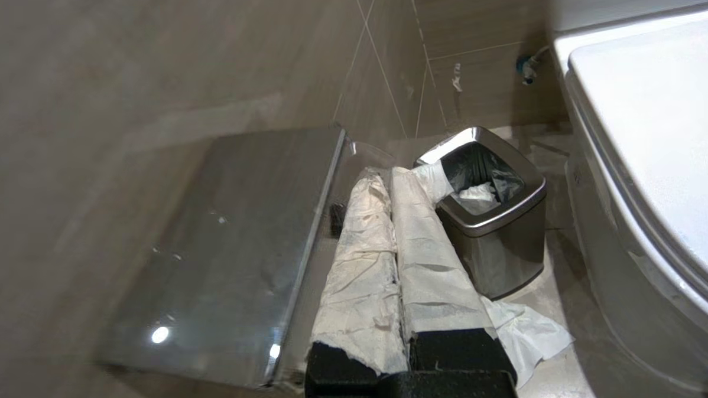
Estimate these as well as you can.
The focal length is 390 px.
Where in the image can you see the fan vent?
I don't see a fan vent.
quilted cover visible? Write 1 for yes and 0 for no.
0
